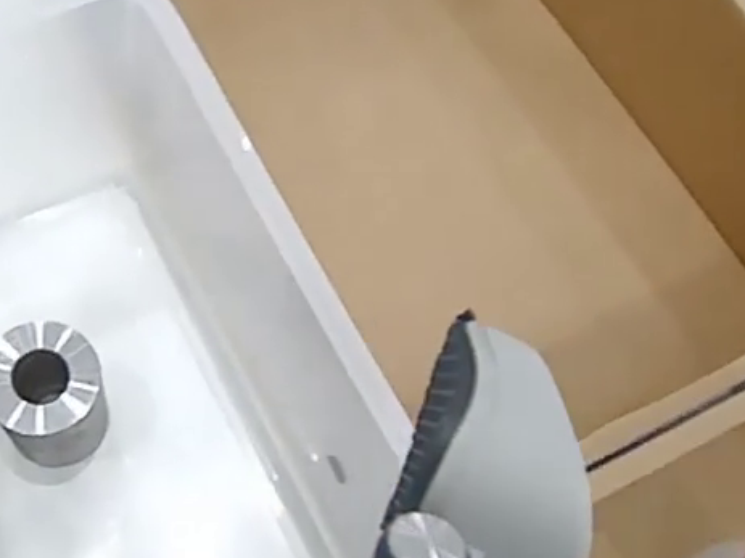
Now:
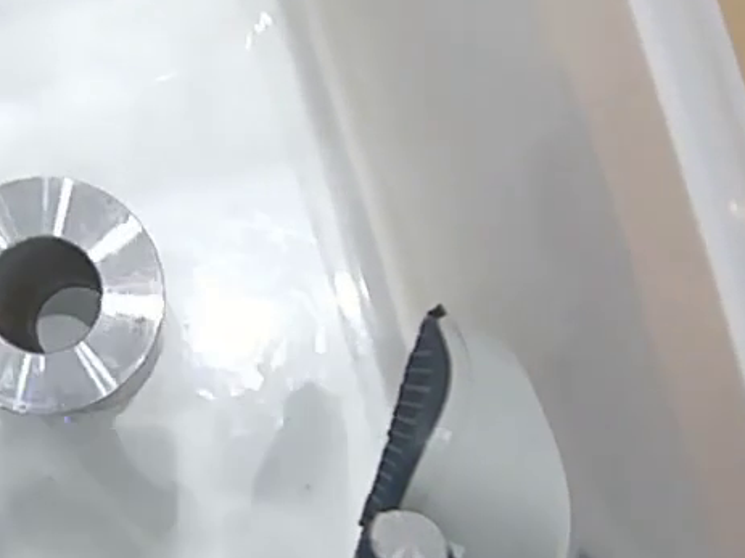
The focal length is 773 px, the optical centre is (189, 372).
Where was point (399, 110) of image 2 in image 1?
[210, 266]
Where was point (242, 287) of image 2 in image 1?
[148, 380]
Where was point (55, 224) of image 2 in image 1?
[43, 343]
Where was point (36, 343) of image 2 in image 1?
[37, 405]
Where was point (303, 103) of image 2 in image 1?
[166, 275]
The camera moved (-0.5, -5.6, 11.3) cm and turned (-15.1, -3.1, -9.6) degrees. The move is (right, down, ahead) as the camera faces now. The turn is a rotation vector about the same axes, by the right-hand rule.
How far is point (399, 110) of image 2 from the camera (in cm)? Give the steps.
In image 1: (210, 266)
Lens distortion: small
Without the rotation = (210, 266) rotated by (15.1, 3.1, 9.6) degrees = (292, 55)
Parallax in x = 292 − 399 = -107 px
Pixels from centre = 292 − 189 = 103 px
Depth = (focal length × move right − pixels from centre × move ahead) / parallax = (773 × (-0.5) − 103 × 11.3) / (-107) = (-386.5 − 1163.9) / (-107) = -1550.4 / (-107) = 14.5 cm
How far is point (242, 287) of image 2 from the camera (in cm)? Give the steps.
In image 1: (148, 380)
Lens distortion: small
Without the rotation = (148, 380) rotated by (15.1, 3.1, 9.6) degrees = (206, 169)
Parallax in y = 169 − 287 = -118 px
Pixels from centre = 169 − 372 = -203 px
Depth = (focal length × move down − pixels from centre × move ahead) / parallax = (773 × (-5.6) − (-203) × 11.3) / (-118) = (-4328.8 − (-2293.9)) / (-118) = -2034.9 / (-118) = 17.2 cm
